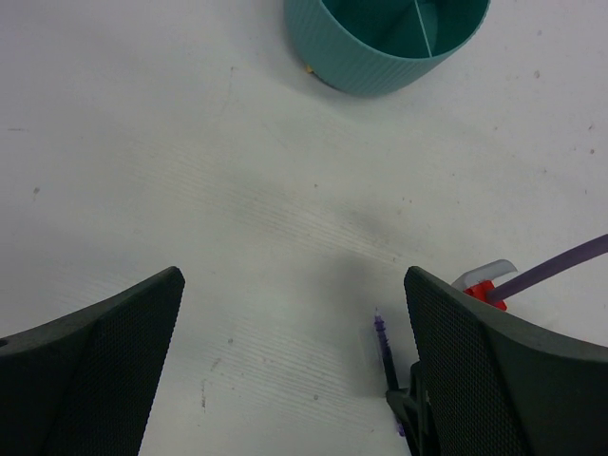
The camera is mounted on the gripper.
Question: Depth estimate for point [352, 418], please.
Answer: 0.338 meters.

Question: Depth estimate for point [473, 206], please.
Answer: 0.374 meters.

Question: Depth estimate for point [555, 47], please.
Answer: 0.405 meters.

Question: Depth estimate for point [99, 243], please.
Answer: 0.292 meters.

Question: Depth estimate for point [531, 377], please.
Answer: 0.068 meters.

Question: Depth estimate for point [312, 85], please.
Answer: 0.337 meters.

